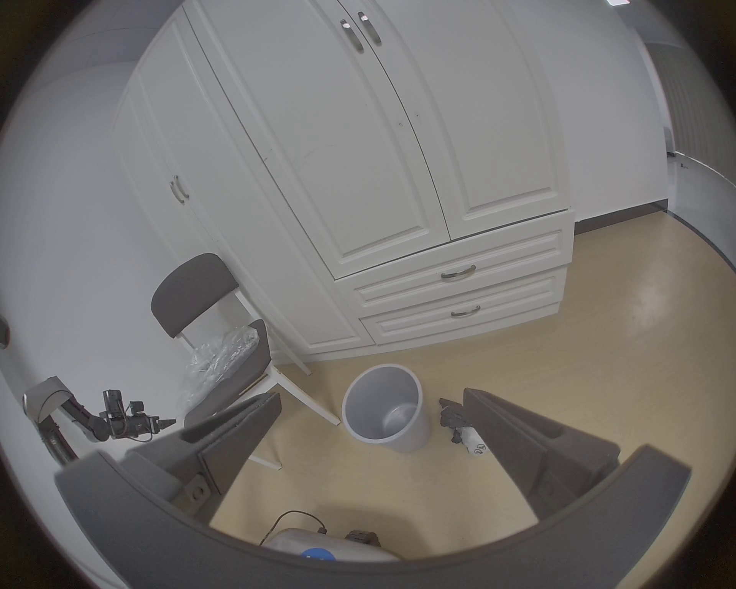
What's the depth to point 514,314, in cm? 66.2 centimeters
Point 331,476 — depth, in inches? 21.4 inches
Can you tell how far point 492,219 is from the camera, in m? 0.475 meters
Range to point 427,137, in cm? 38.6 centimeters
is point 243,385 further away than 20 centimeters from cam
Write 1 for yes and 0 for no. 1
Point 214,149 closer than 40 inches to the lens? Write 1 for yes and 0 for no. 1
